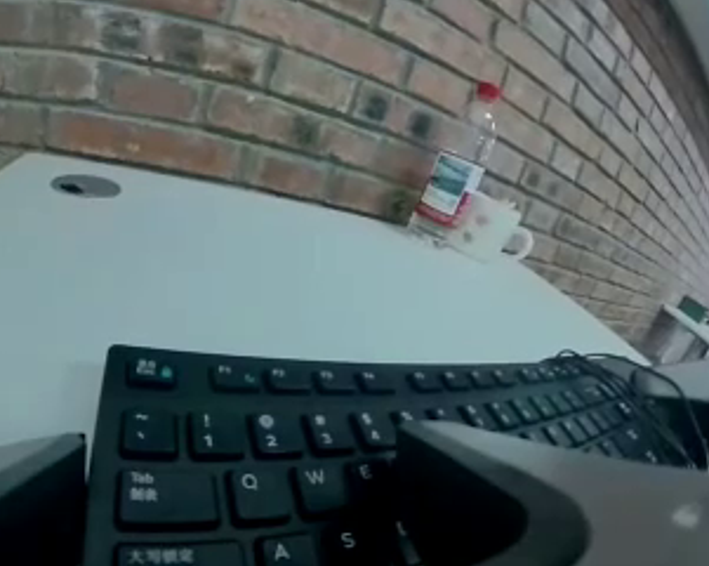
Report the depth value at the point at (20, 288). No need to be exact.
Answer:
about 13 centimetres
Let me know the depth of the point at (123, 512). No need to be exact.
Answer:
about 7 centimetres
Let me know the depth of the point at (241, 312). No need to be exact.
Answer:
about 20 centimetres
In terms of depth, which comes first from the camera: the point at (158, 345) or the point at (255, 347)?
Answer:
the point at (158, 345)
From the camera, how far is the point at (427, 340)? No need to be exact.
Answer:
about 26 centimetres
